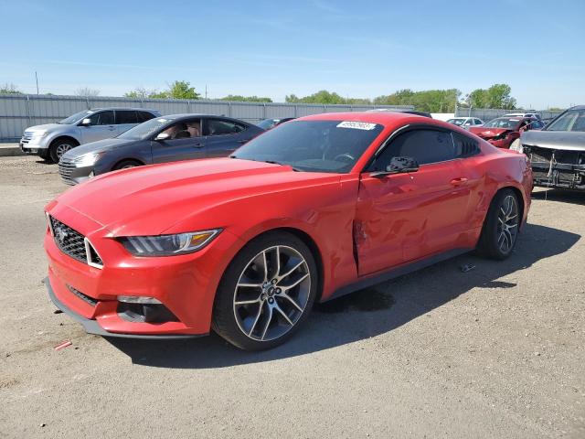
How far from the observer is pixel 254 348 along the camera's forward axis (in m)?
3.14

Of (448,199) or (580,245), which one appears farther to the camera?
(580,245)

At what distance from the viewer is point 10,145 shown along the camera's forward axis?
20.0 m

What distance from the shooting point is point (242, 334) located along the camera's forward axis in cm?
304

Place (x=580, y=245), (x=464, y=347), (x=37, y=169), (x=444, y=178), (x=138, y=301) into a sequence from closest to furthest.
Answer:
1. (x=138, y=301)
2. (x=464, y=347)
3. (x=444, y=178)
4. (x=580, y=245)
5. (x=37, y=169)

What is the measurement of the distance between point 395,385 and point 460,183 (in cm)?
229

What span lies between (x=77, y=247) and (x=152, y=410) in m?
1.12

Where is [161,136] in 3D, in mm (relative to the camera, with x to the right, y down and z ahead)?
(-2400, -1513, 8844)

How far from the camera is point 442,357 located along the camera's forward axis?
10.4 ft

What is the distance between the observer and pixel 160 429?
2.41 meters

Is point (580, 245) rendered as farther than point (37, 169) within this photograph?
No

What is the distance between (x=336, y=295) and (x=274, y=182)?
96cm

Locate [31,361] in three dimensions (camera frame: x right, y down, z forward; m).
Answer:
(-1.62, 0.89, 3.01)

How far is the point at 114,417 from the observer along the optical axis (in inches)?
97.9

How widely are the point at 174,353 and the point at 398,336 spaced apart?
5.13 feet

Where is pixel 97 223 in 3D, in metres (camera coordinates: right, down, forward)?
(-1.17, 0.02, 2.89)

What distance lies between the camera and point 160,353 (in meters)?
3.15

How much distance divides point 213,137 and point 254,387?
7228mm

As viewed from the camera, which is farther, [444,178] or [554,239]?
[554,239]

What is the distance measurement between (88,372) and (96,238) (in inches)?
32.3

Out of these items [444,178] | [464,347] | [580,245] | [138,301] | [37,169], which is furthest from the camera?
[37,169]

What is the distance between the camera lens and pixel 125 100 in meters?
26.4

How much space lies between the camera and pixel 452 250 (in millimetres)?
4598
